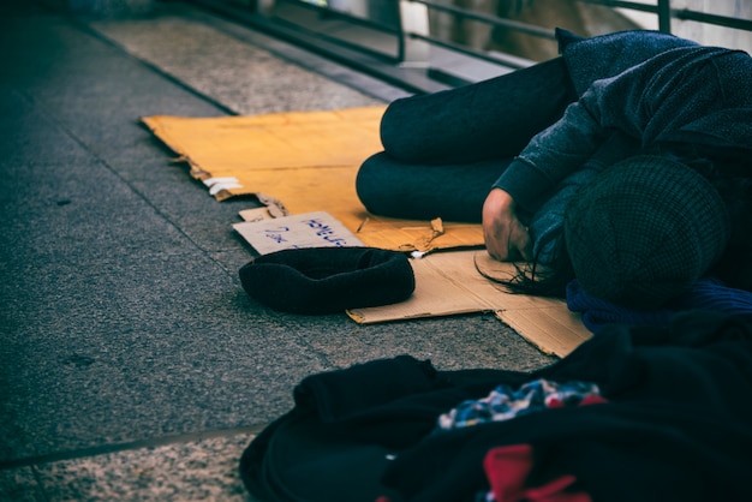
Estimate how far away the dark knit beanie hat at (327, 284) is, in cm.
230.3
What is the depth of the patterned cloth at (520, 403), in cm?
149.7
